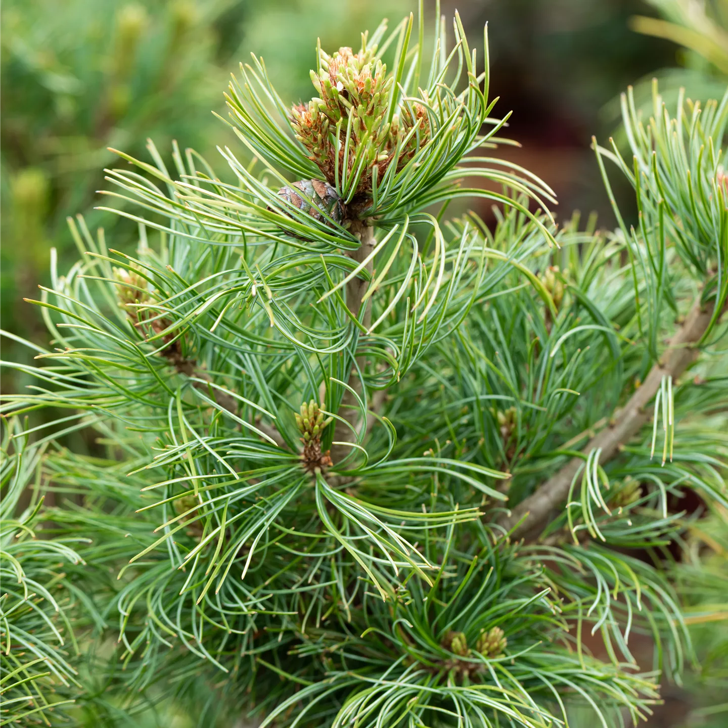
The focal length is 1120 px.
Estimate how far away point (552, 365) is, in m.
0.501
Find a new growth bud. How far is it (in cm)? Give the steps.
Position in the image: (359, 114)
Edges: (322, 51), (382, 176)
Size in pixels = √((382 - 322)² + (176 - 51)²) = 139 px
True size ≈ 5.0 cm
Distance = focal length · true size / size in pixels = 1120 · 5.0 / 139 = 40.3 cm
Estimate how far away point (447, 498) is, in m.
0.490
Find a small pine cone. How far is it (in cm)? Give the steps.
Position in the image: (317, 196)
Edges: (278, 190), (344, 208)
Size in pixels = √((344 - 278)² + (208 - 190)²) = 68 px
True size ≈ 2.5 cm
Distance = focal length · true size / size in pixels = 1120 · 2.5 / 68 = 41.2 cm
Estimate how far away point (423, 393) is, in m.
0.537
